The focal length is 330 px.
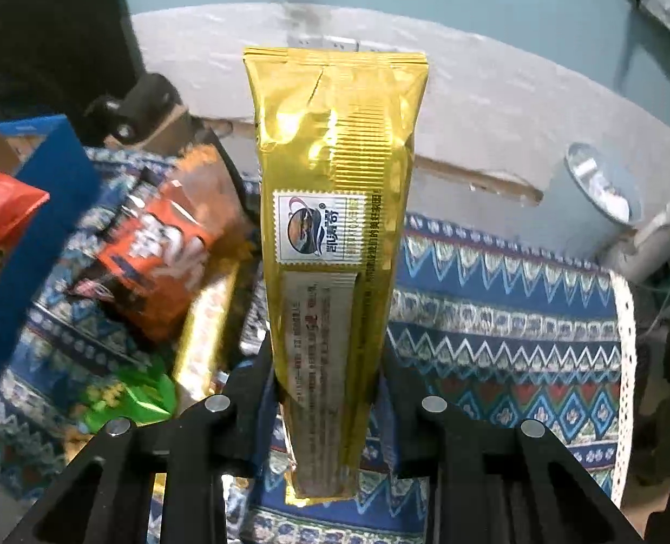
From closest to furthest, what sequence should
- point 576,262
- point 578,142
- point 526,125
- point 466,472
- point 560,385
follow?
point 466,472
point 560,385
point 576,262
point 578,142
point 526,125

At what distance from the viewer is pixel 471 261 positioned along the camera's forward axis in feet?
0.955

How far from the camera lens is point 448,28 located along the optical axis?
1.769ft

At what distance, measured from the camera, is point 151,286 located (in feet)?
0.679

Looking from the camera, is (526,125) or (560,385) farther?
(526,125)

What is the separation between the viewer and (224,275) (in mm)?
260

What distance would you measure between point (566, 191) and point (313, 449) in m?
0.711

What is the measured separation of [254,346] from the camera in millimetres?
242

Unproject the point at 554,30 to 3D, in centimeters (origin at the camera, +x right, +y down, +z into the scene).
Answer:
(46.6, -49.6, 44.2)

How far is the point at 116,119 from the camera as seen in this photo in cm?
69.4

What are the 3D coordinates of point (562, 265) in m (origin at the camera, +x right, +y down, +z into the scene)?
(0.234, -0.004, 0.287)

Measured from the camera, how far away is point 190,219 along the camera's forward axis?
0.215 meters

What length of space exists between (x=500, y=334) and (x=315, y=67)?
0.923 feet

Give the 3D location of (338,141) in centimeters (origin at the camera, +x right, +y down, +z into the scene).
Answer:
(0.1, -2.5, 6.0)

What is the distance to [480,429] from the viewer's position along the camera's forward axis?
6.9 centimetres

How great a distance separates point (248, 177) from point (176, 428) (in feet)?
0.965

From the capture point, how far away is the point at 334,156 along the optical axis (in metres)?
0.061

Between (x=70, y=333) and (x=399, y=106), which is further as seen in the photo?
(x=70, y=333)

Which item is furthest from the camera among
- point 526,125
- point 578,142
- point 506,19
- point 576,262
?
point 526,125

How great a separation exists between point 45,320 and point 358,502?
32.5 centimetres

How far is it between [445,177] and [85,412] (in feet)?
3.034

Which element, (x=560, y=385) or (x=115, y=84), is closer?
(x=560, y=385)

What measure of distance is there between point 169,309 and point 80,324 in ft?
0.380
